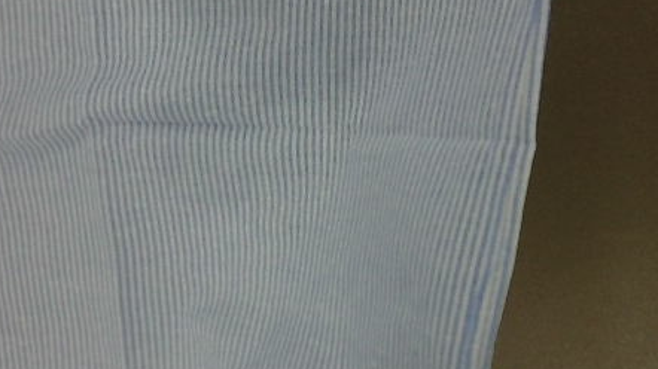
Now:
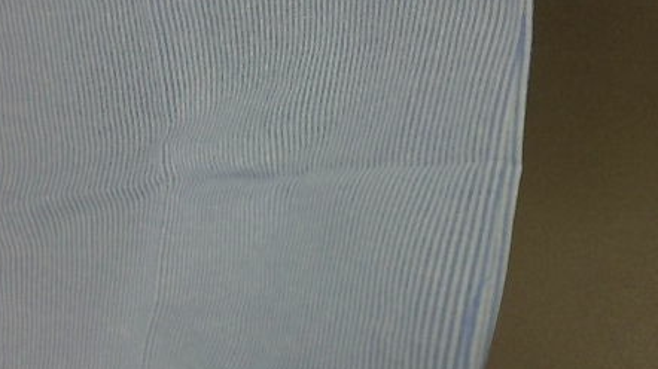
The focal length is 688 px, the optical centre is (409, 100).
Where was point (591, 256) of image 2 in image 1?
[594, 271]
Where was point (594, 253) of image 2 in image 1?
[598, 267]
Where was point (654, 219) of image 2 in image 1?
out of view
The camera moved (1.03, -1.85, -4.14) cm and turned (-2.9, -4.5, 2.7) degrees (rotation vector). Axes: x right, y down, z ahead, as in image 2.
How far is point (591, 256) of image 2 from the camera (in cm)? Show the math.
In image 1: (594, 271)
Lens distortion: small
Corrected for the turn = (594, 271) rotated by (2.9, 4.5, -2.7) degrees = (658, 228)
Shift in x = 658 - 591 = 67 px
Pixels from centre = 658 - 409 = 249 px
Depth = (focal length * move right - pixels from centre * move ahead) / shift = (688 * 1.03 - 249 * (-4.14)) / 67 = (708.64 - (-1030.86)) / 67 = 1739.5 / 67 = 26.0 cm
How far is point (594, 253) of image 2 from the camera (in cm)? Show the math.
In image 1: (598, 267)
Lens distortion: small
Corrected for the turn = (598, 267) rotated by (2.9, 4.5, -2.7) degrees = (662, 224)
Shift in x = 662 - 594 = 68 px
Pixels from centre = 662 - 409 = 253 px
Depth = (focal length * move right - pixels from centre * move ahead) / shift = (688 * 1.03 - 253 * (-4.14)) / 68 = (708.64 - (-1047.42)) / 68 = 1756.06 / 68 = 25.8 cm
